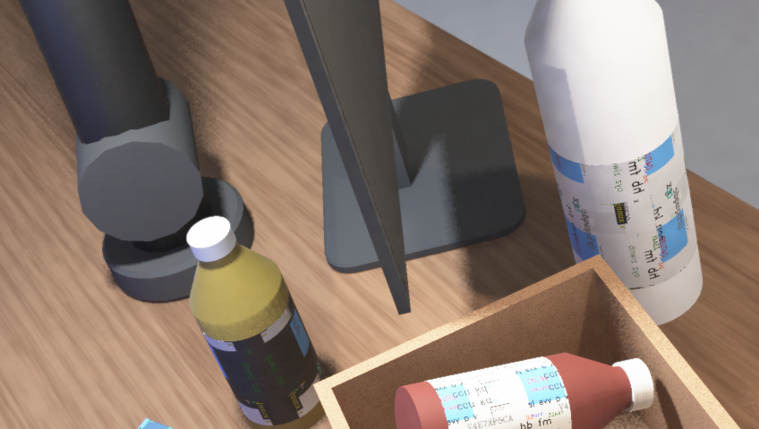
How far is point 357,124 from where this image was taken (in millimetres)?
783

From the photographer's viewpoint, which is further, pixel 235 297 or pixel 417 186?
pixel 417 186

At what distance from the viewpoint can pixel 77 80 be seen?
986mm

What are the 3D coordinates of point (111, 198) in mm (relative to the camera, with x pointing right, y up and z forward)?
(-213, 12, 1033)

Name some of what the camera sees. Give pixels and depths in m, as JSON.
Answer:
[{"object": "monitor", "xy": [430, 146], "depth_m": 1.149}]

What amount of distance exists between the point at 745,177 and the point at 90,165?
164.1cm

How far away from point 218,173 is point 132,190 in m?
0.195

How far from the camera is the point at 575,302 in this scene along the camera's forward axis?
83.5 cm

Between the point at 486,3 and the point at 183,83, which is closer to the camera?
the point at 183,83

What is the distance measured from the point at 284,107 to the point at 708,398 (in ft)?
2.140

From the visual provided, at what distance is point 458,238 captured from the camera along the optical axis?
1.047 metres

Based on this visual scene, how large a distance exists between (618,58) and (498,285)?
271 millimetres

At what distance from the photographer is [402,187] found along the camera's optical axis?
1.113 metres

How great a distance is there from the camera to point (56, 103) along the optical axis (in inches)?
55.11

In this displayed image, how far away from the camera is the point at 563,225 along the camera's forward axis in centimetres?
104.0

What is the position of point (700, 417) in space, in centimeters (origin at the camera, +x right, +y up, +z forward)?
(18.1, -11.5, 73.2)

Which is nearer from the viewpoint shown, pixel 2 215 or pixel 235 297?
pixel 235 297

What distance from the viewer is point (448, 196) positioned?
1.090 meters
